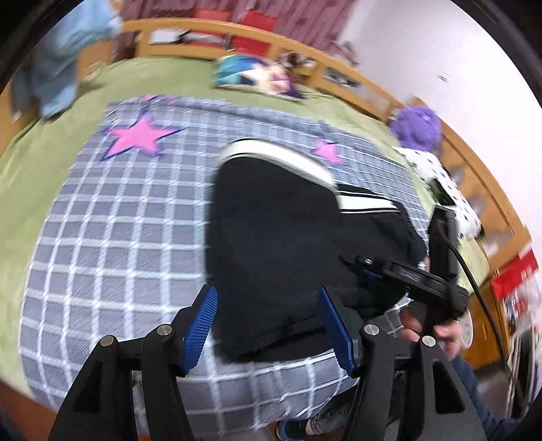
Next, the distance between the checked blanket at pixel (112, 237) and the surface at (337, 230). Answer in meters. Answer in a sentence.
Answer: The segment joining the checked blanket at pixel (112, 237) and the surface at (337, 230) has a length of 0.328 m.
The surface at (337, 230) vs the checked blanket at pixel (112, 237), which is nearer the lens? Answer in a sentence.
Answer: In this photo, of the surface at (337, 230) and the checked blanket at pixel (112, 237), the one closer to the camera is the checked blanket at pixel (112, 237).
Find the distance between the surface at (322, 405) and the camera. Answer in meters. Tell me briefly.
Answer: The scene depth at the surface at (322, 405) is 0.205 m.
